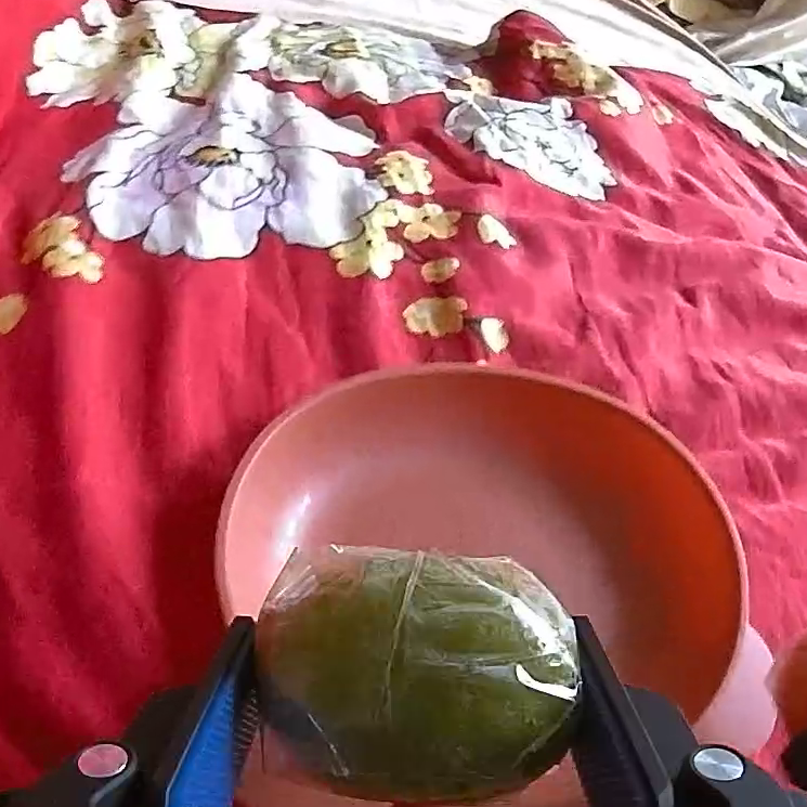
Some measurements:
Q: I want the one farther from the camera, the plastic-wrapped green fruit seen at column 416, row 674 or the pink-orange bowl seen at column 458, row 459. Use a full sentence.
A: In this photo, of the plastic-wrapped green fruit seen at column 416, row 674 and the pink-orange bowl seen at column 458, row 459, the more distant one is the pink-orange bowl.
